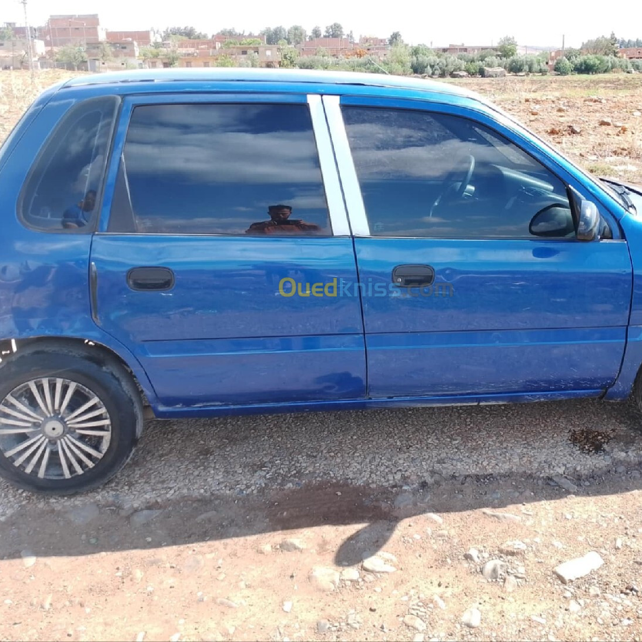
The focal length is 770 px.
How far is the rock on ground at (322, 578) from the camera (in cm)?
304.5
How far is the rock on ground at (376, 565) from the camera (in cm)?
311.1
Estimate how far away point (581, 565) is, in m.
3.094
